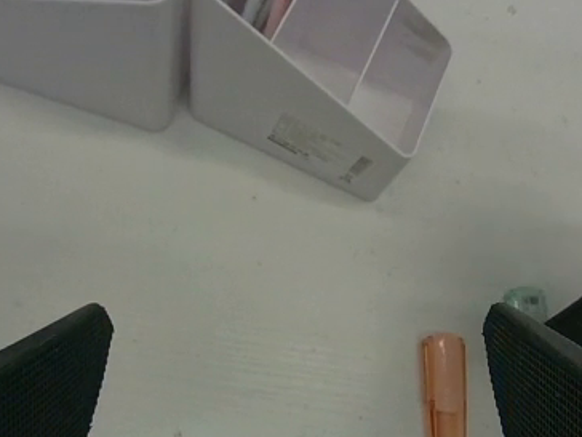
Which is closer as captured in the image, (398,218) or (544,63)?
(398,218)

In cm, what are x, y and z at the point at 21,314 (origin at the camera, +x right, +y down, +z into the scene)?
(-15.4, 5.5, 36.3)

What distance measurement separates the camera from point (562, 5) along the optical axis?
523 millimetres

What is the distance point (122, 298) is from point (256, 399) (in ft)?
0.33

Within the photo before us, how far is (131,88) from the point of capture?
1.227 feet

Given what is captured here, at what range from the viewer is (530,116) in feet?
1.56

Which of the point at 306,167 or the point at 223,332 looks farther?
the point at 306,167

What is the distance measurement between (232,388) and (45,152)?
0.19 m

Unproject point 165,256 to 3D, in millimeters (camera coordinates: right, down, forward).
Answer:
(-77, 24, 389)

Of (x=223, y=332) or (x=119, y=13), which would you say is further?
(x=223, y=332)

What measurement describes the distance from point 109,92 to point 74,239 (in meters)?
0.09

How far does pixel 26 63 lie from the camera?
0.38m

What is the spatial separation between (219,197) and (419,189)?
13.9 cm

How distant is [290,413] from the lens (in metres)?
0.37

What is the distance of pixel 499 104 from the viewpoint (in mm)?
474

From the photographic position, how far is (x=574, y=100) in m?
0.49

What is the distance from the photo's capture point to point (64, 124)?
41.0 cm
